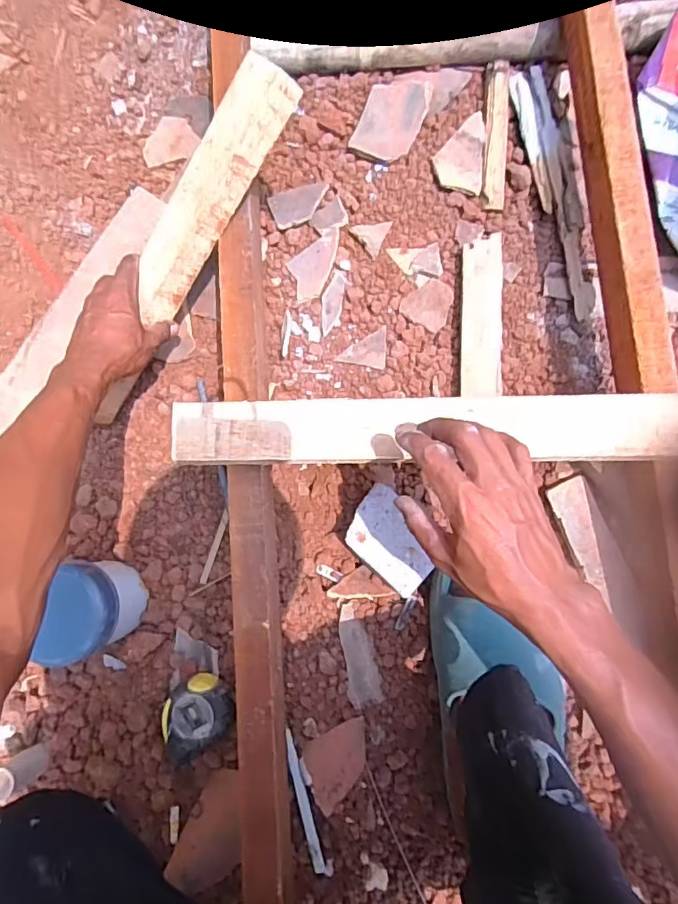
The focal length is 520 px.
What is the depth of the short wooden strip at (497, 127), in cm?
63.4
